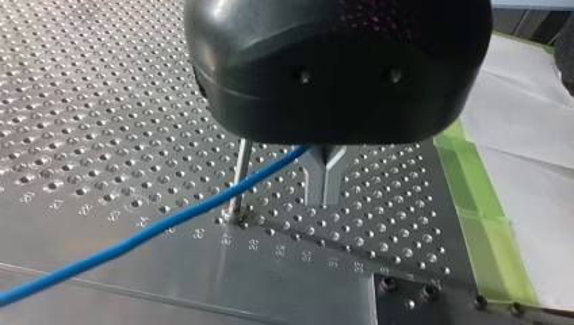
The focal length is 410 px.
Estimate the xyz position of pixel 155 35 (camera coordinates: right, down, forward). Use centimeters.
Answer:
(-16.2, -16.6, 49.0)

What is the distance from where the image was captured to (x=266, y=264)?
0.947 feet

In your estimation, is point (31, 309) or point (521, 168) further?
point (521, 168)

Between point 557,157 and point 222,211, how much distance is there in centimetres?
42.0

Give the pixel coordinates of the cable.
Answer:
(156, 226)

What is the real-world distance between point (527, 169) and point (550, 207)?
0.190 feet

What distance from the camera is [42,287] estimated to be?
242mm

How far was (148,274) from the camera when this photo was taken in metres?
0.264

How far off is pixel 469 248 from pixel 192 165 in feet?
0.792

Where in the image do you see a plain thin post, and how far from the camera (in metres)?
[238,178], 0.286 metres

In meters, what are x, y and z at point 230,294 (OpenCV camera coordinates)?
(-0.039, 0.077, 0.266)

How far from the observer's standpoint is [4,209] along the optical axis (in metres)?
0.275

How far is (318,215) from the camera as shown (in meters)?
0.334

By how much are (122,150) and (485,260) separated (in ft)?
1.025

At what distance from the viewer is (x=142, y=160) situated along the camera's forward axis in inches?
13.26

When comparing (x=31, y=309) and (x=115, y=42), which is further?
(x=115, y=42)

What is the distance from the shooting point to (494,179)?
1.409 ft

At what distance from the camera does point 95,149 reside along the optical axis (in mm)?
336

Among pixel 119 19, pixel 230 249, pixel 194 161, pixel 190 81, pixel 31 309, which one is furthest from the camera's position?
pixel 119 19
